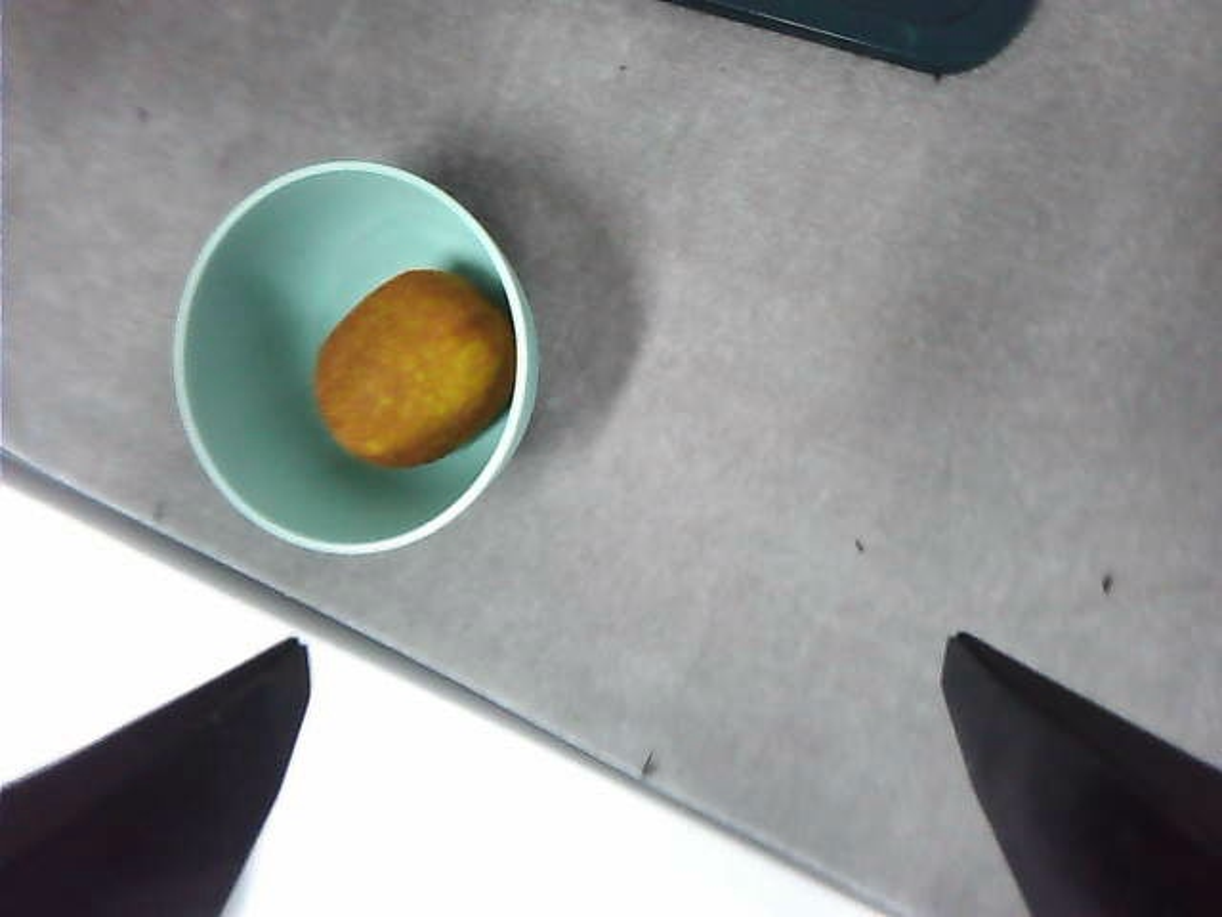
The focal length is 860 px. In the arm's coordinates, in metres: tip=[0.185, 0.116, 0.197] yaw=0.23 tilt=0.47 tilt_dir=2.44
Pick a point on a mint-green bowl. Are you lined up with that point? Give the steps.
Mint-green bowl: at (298, 253)
Where the gripper would land: (776, 546)
Offset right in the image ≈ -0.158 m
Offset up in the image ≈ 0.098 m
Image right, in the arm's axes = (cos(yaw), sin(yaw)) = (cos(0.23), sin(0.23)) = (0.974, 0.228)
Image up, in the arm's axes = (-sin(yaw), cos(yaw)) = (-0.228, 0.974)
Move = offset right * image right + offset up * image up = -0.158 * (0.974, 0.228) + 0.098 * (-0.228, 0.974) = (-0.176, 0.059) m
New position = tip + move = (0.185, 0.116) + (-0.176, 0.059) = (0.009, 0.175) m
Length of the move = sqrt((-0.176)^2 + 0.059^2) = 0.186 m
Lined up (within 0.02 m)? 0.186 >= 0.02, so no
